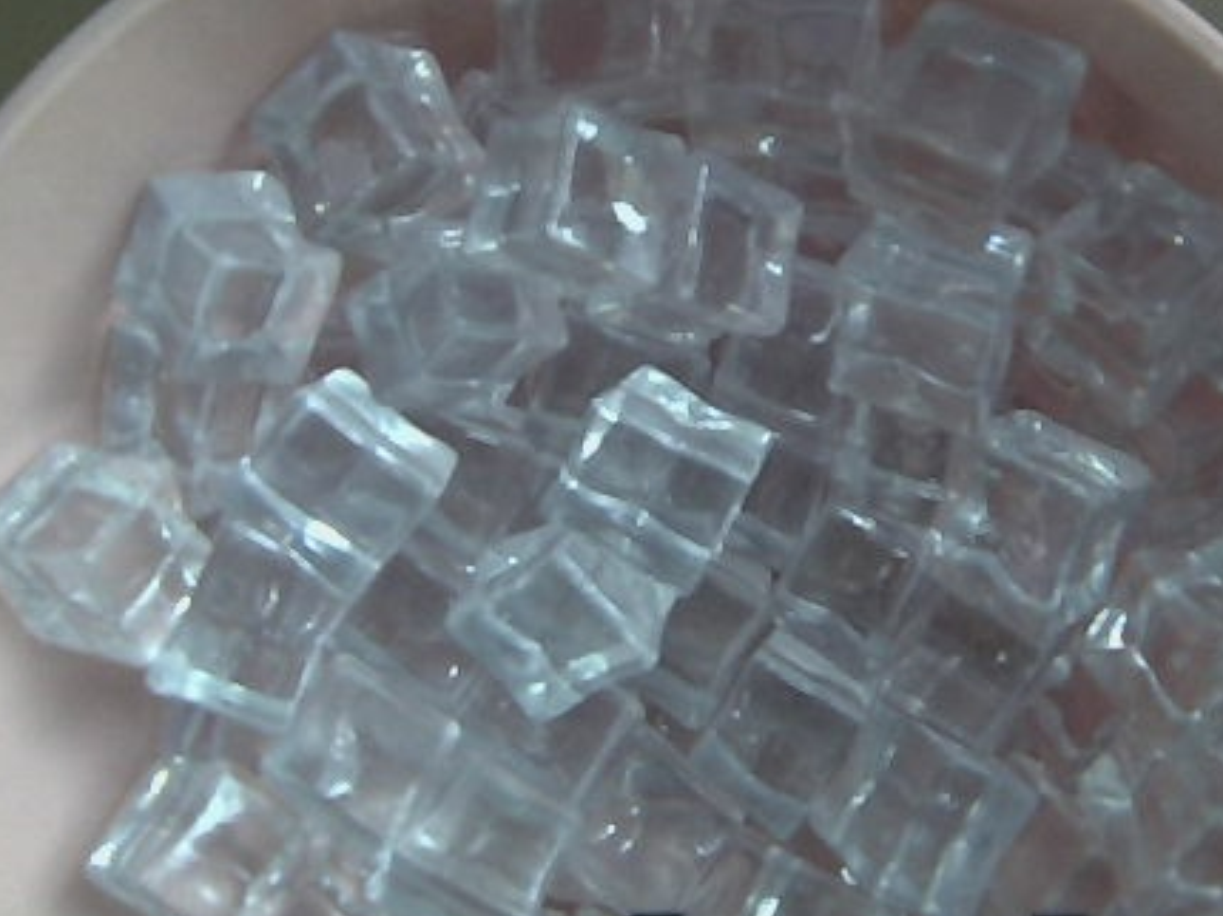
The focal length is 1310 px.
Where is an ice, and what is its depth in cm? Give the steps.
Location: (86, 541)
Opposite edges: (30, 468), (170, 632)
Size in the image = √((170 - 30)² + (632 - 468)²) = 216 px
True size ≈ 3.0 cm
Distance from the camera = focal length · true size / size in the image = 1310 · 3.0 / 216 = 18.2 cm
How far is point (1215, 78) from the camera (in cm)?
14.6
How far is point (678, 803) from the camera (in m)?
0.203
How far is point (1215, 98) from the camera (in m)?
0.149
